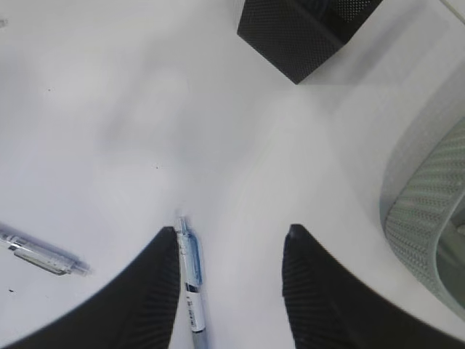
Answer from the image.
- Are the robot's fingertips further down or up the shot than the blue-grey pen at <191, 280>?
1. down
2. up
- 2
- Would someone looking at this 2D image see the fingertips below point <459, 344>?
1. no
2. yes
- 1
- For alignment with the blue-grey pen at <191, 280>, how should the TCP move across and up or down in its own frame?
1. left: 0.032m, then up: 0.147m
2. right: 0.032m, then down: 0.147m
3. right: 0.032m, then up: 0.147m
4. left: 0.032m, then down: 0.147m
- 4
